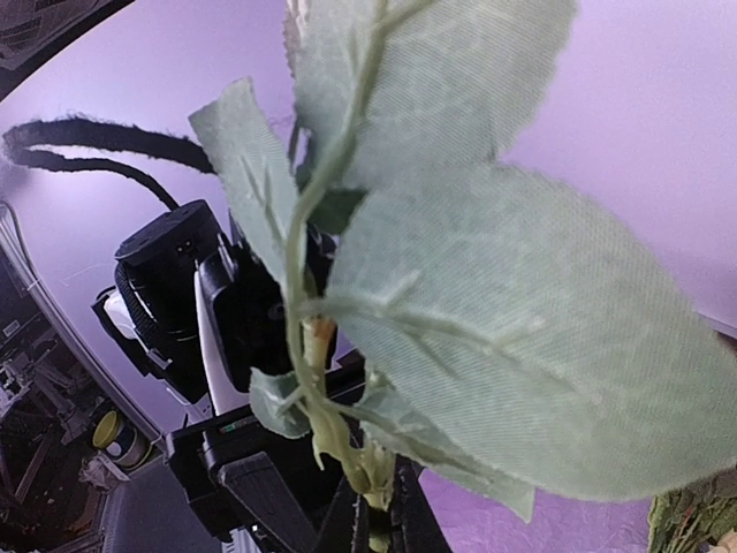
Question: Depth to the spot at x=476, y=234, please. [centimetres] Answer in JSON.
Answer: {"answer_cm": 5.4}

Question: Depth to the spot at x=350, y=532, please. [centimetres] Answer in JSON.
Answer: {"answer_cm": 6.2}

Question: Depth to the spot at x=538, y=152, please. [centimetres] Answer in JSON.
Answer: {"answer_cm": 68.2}

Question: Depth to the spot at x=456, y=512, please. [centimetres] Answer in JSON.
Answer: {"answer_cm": 41.8}

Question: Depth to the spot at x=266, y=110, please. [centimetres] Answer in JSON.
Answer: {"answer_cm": 70.7}

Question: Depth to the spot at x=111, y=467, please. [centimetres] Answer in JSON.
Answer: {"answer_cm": 77.1}

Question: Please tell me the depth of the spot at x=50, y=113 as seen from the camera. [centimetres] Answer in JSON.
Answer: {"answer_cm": 57.4}

